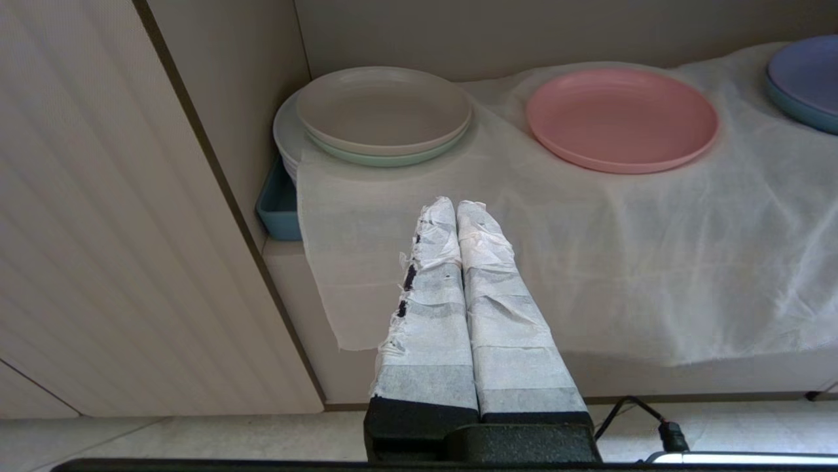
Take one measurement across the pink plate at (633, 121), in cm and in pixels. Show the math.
Physical size ≈ 20.0 cm
Edges: (528, 121), (717, 121)
Apparent size = 717 - 528 = 189 px
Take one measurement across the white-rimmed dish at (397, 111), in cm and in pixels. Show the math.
Physical size ≈ 19.8 cm
Edges: (297, 111), (471, 111)
Apparent size = 471 - 297 = 174 px
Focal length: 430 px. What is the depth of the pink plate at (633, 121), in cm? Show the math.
Distance from the camera = focal length * physical size / apparent size = 430 * 20.0 / 189 = 45.5 cm
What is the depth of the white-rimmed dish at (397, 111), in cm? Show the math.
Distance from the camera = focal length * physical size / apparent size = 430 * 19.8 / 174 = 48.9 cm
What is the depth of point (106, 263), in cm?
43.6
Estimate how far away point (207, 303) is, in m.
0.479
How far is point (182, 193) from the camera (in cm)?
36.7
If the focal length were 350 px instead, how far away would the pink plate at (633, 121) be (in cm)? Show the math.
Distance from the camera = focal length * physical size / apparent size = 350 * 20.0 / 189 = 37.0 cm
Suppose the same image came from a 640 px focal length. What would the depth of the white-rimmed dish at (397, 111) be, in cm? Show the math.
Distance from the camera = focal length * physical size / apparent size = 640 * 19.8 / 174 = 72.8 cm
